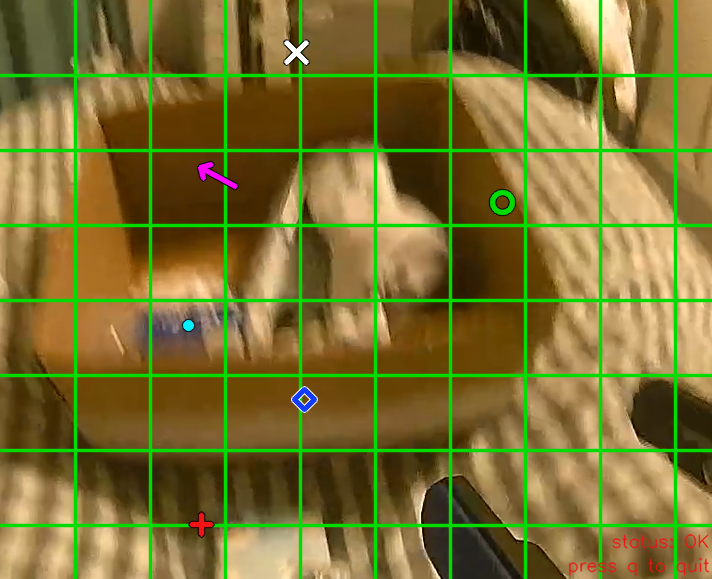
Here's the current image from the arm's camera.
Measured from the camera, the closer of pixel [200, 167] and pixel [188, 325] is pixel [188, 325].
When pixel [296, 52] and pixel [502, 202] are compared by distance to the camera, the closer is pixel [502, 202].
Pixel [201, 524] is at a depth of 25 cm.
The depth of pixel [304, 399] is 22 cm.
